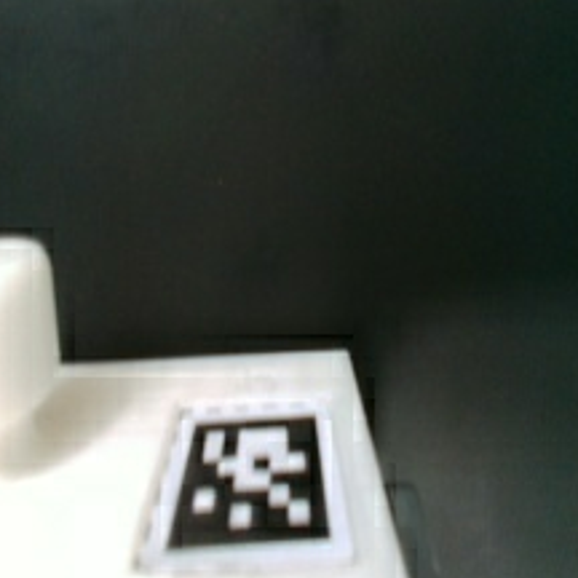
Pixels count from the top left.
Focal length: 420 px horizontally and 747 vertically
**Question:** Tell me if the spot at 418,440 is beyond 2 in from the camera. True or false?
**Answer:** true

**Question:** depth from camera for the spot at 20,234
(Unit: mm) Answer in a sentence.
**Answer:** The depth of the spot at 20,234 is 88 mm.

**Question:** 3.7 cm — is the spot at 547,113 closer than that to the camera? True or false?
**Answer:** false

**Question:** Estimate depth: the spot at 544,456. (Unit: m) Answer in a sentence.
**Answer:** The z-distance from the camera to the spot at 544,456 is 0.100 m.

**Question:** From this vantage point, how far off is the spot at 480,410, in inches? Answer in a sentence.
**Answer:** Along the camera's viewing axis, the spot at 480,410 is 3.8 in out.

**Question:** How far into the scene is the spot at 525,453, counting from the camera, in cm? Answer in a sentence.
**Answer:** Measured from the camera, the spot at 525,453 is 10.0 cm away.

